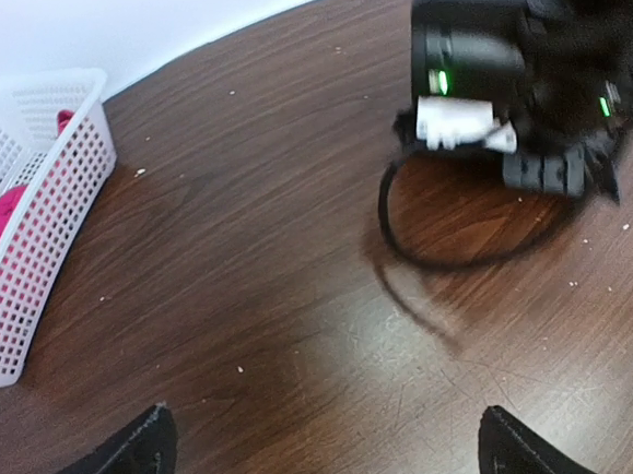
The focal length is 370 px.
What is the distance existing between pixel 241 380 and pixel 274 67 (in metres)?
0.353

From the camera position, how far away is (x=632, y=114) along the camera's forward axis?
137mm

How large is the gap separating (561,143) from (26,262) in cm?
43.3

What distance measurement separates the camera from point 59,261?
12.19 inches

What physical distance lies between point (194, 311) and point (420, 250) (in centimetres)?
19.1

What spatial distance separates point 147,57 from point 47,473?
1.740 feet

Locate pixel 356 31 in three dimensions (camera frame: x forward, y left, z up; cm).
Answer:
(43.7, -5.3, 27.5)

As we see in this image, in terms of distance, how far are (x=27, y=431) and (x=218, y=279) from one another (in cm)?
25.5

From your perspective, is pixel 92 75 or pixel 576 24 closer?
pixel 576 24

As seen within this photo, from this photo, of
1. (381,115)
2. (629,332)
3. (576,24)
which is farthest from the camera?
(381,115)

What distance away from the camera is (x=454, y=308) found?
0.265 m

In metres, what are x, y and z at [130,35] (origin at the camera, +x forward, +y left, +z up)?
(0.416, 0.260, 0.281)

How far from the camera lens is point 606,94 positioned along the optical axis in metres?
0.130

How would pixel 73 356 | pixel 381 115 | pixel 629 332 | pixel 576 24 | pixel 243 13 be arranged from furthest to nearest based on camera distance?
1. pixel 243 13
2. pixel 381 115
3. pixel 73 356
4. pixel 629 332
5. pixel 576 24

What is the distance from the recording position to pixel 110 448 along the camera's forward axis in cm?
6.6

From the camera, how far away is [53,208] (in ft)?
0.919

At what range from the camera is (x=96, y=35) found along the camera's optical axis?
386 mm

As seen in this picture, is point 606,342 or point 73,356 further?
point 73,356

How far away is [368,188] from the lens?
32.1 centimetres

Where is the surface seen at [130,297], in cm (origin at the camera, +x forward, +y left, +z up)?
(29.8, 16.6, -5.4)

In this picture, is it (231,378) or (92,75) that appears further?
(92,75)

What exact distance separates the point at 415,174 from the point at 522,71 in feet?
0.603

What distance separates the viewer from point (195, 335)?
27.7cm
